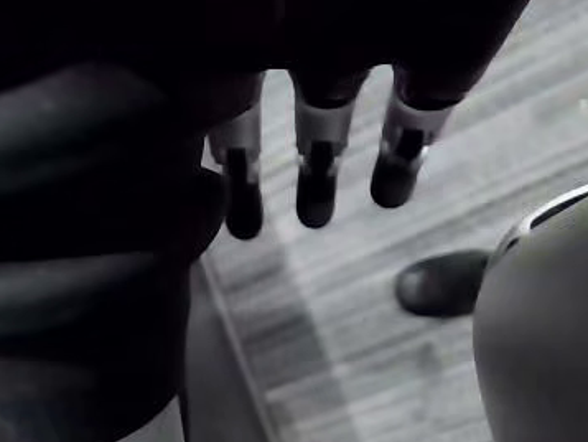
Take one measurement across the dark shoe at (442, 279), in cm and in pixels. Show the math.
Physical size ≈ 6.9 cm
Edges: (442, 256), (442, 317)
Size in pixels = 317 - 256 = 61 px
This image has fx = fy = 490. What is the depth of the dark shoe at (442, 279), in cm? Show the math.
Depth = focal length × physical size / size in pixels = 490 × 6.9 / 61 = 55.4 cm
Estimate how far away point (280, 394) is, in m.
0.61
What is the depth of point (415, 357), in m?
0.57
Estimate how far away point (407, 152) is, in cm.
16.3
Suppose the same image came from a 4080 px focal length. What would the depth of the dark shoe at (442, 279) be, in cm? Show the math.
Depth = focal length × physical size / size in pixels = 4080 × 6.9 / 61 = 461.5 cm
